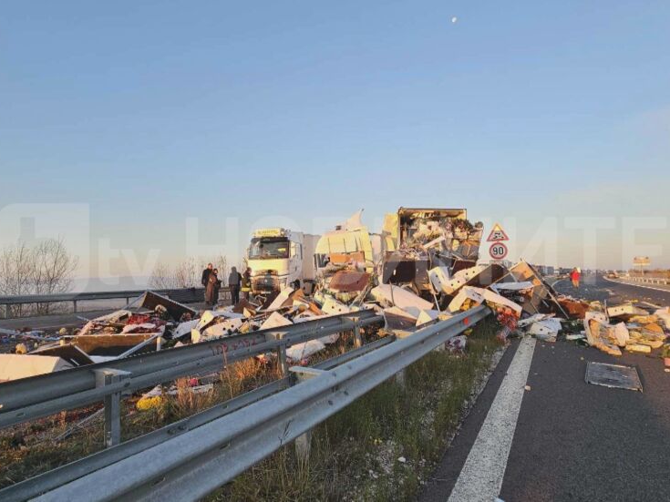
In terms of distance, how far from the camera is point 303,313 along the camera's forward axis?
8157 mm

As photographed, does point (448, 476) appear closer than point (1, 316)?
Yes

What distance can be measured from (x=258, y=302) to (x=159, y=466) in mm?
14169

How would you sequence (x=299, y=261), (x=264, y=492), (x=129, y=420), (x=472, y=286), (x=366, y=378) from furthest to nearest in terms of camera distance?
1. (x=299, y=261)
2. (x=472, y=286)
3. (x=129, y=420)
4. (x=366, y=378)
5. (x=264, y=492)

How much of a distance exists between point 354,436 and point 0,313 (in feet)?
54.9

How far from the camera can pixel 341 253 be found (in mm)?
16909

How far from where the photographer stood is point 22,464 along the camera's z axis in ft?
9.51

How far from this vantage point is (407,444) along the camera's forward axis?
307 cm

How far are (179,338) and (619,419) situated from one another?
6142 mm

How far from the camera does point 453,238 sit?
54.6 ft

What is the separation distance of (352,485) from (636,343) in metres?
6.48

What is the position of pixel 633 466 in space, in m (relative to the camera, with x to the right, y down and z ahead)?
(1.98, 1.43, 2.87)

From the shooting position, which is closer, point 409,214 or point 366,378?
point 366,378

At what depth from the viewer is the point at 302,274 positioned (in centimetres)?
2058

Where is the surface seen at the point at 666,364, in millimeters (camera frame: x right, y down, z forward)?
(4424, 1527, 5765)

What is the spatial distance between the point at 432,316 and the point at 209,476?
17.9 ft

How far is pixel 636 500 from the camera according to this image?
2.45 meters

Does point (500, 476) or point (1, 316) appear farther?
point (1, 316)

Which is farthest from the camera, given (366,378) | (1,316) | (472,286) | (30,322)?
(1,316)

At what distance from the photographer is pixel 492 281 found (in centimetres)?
1038

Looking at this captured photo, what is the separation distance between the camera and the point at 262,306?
40.3 feet

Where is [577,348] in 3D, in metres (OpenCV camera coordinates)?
(4.06, 1.64, 7.22)

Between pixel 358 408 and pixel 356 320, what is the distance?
2.61 m
